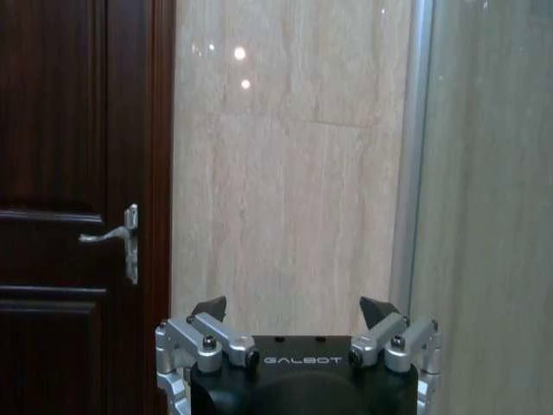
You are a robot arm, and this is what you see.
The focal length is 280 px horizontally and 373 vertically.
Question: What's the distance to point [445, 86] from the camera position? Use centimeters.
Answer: 59.0

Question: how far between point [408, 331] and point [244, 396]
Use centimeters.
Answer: 8.6

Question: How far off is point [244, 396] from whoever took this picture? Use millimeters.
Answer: 112

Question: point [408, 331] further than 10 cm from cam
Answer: Yes.

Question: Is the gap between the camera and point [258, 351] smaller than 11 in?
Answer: Yes.

